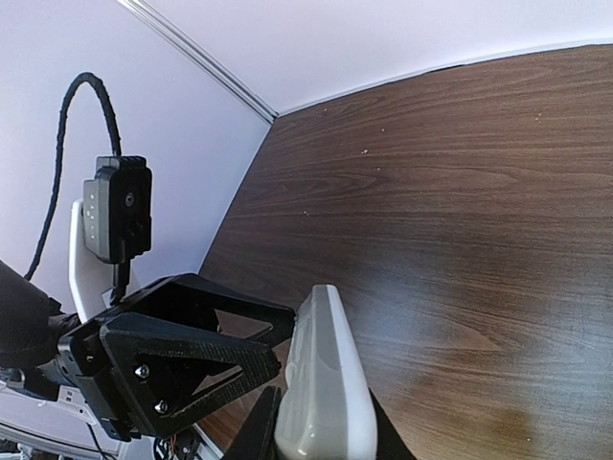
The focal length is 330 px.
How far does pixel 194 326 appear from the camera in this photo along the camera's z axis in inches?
7.06

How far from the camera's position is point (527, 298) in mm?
255

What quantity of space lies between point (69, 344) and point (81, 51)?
72.8 cm

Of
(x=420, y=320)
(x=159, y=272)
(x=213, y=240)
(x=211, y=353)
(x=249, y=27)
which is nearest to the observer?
(x=211, y=353)

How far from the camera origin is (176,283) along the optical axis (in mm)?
176

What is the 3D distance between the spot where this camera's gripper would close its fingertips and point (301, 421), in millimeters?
31

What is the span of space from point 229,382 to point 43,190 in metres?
0.646

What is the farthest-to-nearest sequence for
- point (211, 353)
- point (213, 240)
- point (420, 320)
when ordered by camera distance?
point (213, 240) > point (420, 320) > point (211, 353)

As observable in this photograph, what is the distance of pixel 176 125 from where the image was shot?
0.706m

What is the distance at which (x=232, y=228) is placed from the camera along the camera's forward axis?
68.8 centimetres

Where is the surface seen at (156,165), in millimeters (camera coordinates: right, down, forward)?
(-353, -143, 676)

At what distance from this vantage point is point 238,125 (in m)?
0.823

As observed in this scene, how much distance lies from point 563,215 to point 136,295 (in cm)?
37.3

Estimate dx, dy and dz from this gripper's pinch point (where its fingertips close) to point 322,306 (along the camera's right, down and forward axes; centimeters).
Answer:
(0.3, -2.4, 3.1)

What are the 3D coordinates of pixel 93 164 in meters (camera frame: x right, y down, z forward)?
(-0.462, -0.135, 0.573)

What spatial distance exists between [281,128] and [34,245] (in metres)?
0.628

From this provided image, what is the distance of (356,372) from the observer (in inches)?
2.92

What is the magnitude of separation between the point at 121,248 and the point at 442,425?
0.299m

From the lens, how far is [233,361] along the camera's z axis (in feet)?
0.416

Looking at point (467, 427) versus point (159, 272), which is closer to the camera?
point (467, 427)

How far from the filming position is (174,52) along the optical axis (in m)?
0.684

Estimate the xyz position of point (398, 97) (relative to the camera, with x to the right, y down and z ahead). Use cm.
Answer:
(15.6, -23.2, 53.2)

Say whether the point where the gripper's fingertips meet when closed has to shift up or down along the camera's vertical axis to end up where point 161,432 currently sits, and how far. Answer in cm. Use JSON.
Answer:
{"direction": "down", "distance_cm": 4.6}

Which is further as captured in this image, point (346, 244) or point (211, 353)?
point (346, 244)

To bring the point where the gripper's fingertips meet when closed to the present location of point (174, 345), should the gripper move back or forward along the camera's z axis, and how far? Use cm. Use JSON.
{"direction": "forward", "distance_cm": 3.1}

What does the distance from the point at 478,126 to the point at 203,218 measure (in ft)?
2.045

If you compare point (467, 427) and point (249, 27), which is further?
point (249, 27)
